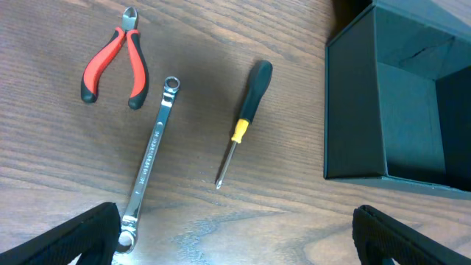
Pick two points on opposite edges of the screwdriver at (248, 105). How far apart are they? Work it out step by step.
Real size ≈ 14.6 cm
Opposite edges: (216, 187), (266, 61)
Size in pixels = sqrt((266 - 216)^2 + (187 - 61)^2) = 136 px
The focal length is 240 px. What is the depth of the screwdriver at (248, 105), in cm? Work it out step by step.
Distance from the camera = focal length * real size / size in pixels = 240 * 14.6 / 136 = 25.8 cm
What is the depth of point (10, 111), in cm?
20.2
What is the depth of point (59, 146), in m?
0.207
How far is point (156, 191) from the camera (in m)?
0.221
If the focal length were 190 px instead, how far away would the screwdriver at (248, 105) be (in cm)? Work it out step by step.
Distance from the camera = focal length * real size / size in pixels = 190 * 14.6 / 136 = 20.4 cm
